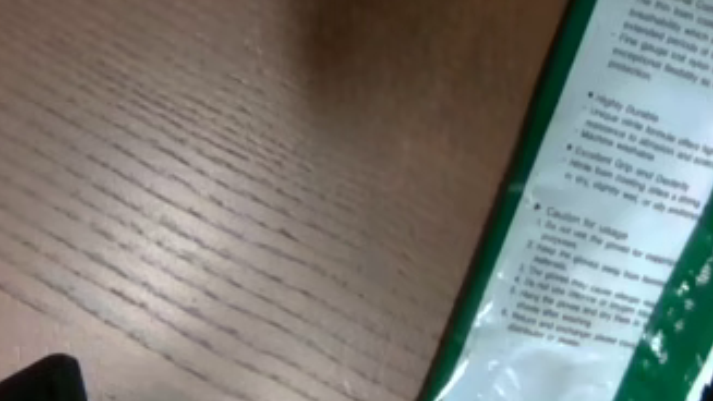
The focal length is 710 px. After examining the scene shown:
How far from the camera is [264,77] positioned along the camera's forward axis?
0.634 feet

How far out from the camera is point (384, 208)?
0.669 feet

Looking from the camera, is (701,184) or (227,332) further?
(227,332)

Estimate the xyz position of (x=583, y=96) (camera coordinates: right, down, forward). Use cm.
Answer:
(6.1, -2.8, 18.5)

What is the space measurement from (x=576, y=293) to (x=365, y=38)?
0.305ft

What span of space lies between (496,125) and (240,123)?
71 mm

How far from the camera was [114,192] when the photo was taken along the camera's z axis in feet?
0.663

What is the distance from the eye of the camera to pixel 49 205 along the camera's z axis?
20.3 cm

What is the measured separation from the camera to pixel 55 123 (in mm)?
196

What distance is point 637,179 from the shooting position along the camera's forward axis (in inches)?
7.48

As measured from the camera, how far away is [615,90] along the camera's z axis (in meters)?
0.184

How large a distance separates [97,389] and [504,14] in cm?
16.2

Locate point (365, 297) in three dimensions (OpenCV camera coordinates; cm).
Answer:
(0.3, 2.8, 21.2)

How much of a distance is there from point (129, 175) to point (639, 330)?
0.496ft

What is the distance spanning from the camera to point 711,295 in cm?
19.8

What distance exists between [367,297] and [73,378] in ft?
0.394

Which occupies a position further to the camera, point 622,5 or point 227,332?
point 227,332

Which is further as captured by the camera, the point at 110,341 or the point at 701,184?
the point at 110,341

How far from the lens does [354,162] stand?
0.200 metres

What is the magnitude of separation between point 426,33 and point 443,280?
72 mm

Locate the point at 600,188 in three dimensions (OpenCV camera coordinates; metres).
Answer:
(0.067, -0.003, 0.191)
